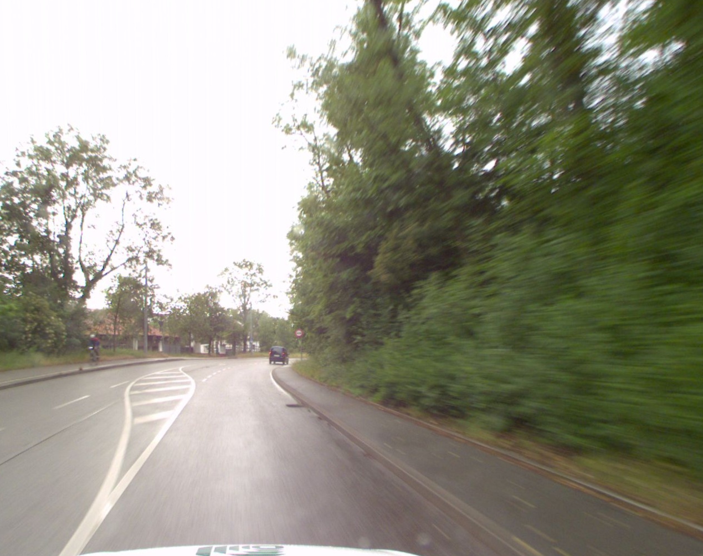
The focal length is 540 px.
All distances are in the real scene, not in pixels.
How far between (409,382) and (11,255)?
119 feet

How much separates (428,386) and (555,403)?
375 centimetres

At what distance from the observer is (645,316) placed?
6.36 m

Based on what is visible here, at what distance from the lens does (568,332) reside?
7.30 metres

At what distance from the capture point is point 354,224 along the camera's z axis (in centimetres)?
1793

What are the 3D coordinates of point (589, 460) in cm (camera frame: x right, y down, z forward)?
(232, 185, 593)

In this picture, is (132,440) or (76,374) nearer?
(132,440)

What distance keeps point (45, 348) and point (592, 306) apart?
28.6 metres

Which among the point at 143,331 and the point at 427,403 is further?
the point at 143,331

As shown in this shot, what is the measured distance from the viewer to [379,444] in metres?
7.56

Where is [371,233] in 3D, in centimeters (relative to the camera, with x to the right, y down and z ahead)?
(48, -143, 1900)

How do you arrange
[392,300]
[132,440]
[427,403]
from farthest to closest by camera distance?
[392,300], [427,403], [132,440]

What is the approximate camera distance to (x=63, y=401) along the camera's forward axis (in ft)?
40.2

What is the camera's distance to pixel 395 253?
15.0 m

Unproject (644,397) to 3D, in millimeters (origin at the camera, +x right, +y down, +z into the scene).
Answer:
(2740, 1182, 5888)

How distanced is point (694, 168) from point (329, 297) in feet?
39.1

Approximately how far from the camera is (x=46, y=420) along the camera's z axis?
30.3 ft

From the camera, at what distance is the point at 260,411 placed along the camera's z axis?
11839 mm

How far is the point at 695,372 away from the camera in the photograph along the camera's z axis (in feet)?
18.5

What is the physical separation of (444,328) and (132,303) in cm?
3502

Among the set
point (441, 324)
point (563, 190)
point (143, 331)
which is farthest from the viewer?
point (143, 331)

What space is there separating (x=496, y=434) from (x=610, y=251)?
8.81ft

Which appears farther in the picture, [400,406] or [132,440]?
[400,406]
